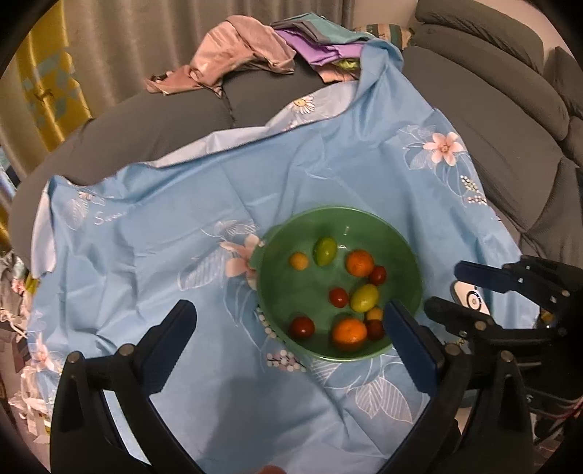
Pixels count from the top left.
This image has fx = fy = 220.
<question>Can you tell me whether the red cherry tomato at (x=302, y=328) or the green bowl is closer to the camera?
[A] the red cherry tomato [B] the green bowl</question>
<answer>A</answer>
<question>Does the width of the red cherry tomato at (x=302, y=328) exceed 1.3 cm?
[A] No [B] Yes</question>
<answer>B</answer>
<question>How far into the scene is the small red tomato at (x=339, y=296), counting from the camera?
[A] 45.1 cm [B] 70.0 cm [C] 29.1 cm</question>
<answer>C</answer>
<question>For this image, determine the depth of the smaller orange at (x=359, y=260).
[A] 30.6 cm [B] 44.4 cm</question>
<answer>A</answer>
